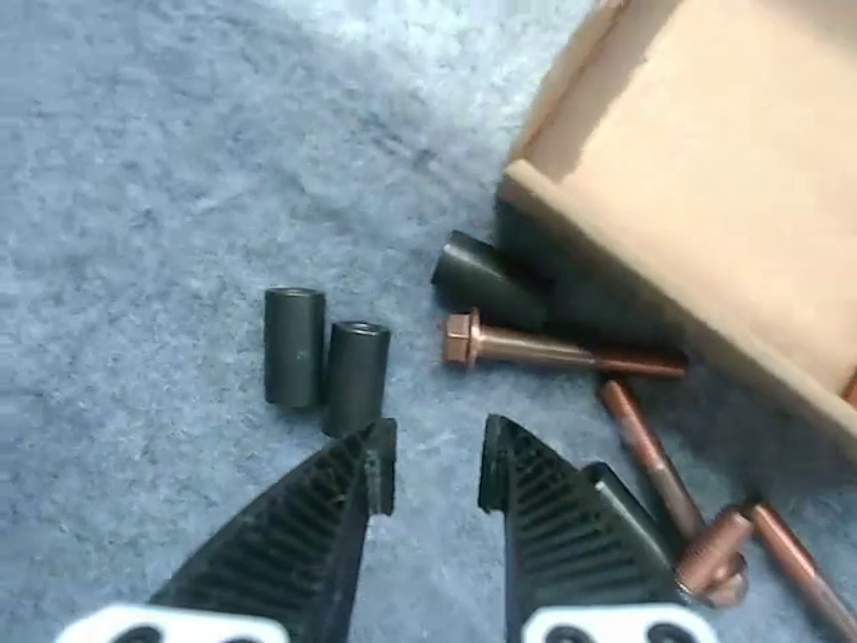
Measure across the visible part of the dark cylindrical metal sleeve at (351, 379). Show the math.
Physical size ≈ 1.7 cm
Opposite edges: (327, 377), (384, 383)
Size in pixels = √((384 − 327)² + (383 − 377)²) = 57 px
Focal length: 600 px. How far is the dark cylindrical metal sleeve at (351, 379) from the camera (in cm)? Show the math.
Distance = focal length × physical size ÷ size in pixels = 600 × 1.7 ÷ 57 = 17.9 cm
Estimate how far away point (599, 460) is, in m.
0.20
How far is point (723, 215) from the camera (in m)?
0.18
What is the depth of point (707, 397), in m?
0.19
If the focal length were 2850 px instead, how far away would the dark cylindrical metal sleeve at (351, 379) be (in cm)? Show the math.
Distance = focal length × physical size ÷ size in pixels = 2850 × 1.7 ÷ 57 = 85.0 cm
